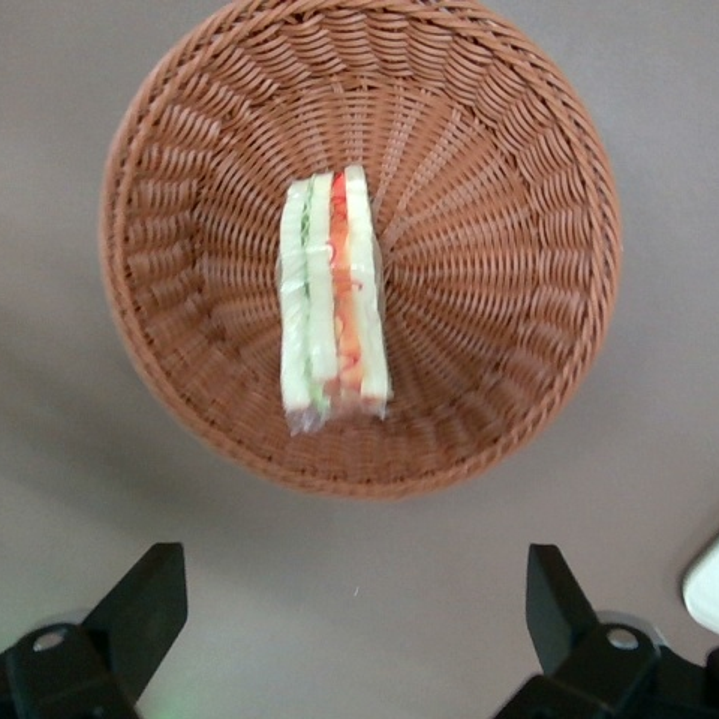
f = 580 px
With the gripper as reference, the basket at <520, 196> sits to the right.
Relative to the end effector, the sandwich at <330, 300> falls on the left.
The distance between the lens and the sandwich at <330, 300> is 289 millimeters.
The remaining forward travel before the fingers are even with the basket at <520, 196> is 212 millimeters.
In the eye-in-hand camera, the up/down gap between the gripper's aim and the sandwich at <330, 300> is 64 millimeters up.
